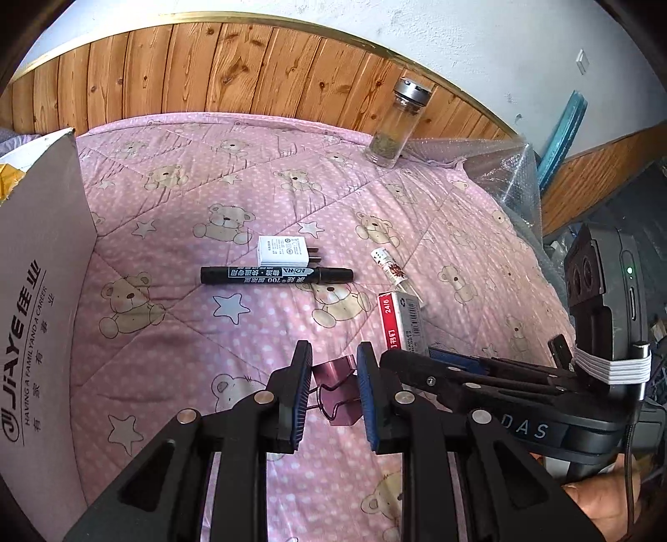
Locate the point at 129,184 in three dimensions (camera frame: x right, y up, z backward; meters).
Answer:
(-0.255, 0.123, -0.227)

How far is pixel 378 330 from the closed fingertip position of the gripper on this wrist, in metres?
0.098

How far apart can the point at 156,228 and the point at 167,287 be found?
0.247 ft

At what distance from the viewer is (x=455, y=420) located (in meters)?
0.070

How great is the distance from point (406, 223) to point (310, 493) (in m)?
0.332

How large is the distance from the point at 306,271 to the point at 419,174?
0.425 metres

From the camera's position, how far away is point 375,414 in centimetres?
7.4

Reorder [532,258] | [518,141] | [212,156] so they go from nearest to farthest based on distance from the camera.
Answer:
1. [212,156]
2. [532,258]
3. [518,141]

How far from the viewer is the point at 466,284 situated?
30.8cm

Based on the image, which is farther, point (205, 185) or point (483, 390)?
point (205, 185)

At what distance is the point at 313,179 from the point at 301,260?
6.88 inches

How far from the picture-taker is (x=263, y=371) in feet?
0.549

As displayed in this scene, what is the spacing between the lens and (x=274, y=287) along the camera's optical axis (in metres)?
0.213

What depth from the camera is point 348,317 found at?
217 mm

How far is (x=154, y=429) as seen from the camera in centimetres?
11.4

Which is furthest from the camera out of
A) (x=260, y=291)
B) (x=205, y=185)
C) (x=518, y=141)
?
(x=518, y=141)

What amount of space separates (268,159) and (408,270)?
0.256 metres

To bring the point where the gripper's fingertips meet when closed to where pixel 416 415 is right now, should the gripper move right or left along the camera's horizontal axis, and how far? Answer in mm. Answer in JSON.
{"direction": "right", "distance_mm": 26}

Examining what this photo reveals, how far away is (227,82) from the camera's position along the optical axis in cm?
33.2

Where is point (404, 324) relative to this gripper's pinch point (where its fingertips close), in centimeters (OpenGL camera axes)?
(4.3, 0.9, -2.1)

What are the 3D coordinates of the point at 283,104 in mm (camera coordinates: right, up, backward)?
(-98, 349, -406)

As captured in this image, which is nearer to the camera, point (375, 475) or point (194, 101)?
point (375, 475)

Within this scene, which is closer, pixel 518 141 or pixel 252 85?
pixel 252 85

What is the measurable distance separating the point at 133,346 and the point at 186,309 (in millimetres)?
53

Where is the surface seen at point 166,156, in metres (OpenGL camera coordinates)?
(-0.243, 0.184, -0.281)

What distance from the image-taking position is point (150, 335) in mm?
150

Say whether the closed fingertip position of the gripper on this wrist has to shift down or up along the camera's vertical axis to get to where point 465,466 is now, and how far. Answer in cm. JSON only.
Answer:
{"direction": "down", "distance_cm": 2.2}
